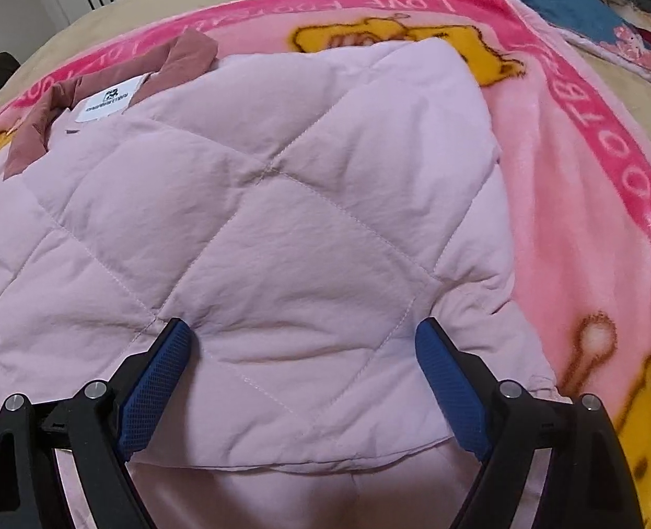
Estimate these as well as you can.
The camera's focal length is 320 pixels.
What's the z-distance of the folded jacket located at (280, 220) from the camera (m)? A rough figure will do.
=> approximately 0.11 m
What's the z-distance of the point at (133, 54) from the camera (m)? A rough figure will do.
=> approximately 0.30 m
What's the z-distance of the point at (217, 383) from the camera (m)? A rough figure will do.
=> approximately 0.10 m
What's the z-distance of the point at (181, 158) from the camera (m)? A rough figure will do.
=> approximately 0.12 m
